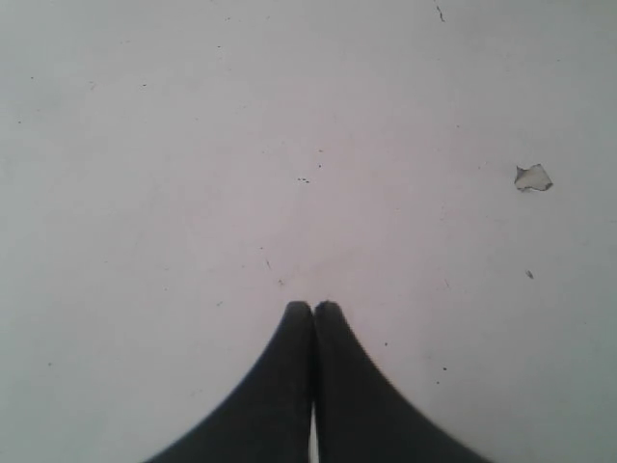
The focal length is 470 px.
Q: Tell me if the point at <547, 91> is beyond 73 cm from the camera.
A. No
B. Yes
A: A
Q: I'd like the distance from the camera to the point at <211, 294>.
A. 55 cm
B. 28 cm
C. 14 cm
A: B
Q: Depth reading at the point at <315, 78>?
A. 81 cm
B. 57 cm
C. 28 cm
D. 40 cm
A: D
Q: How much distance separates the camera from the point at <103, 366>?
A. 26 cm
B. 14 cm
C. 47 cm
D. 8 cm
A: A
Q: Which is farther from the spot the photo was taken from, the point at <62, 143> or the point at <354, 170>?
A. the point at <354, 170>
B. the point at <62, 143>
A: B
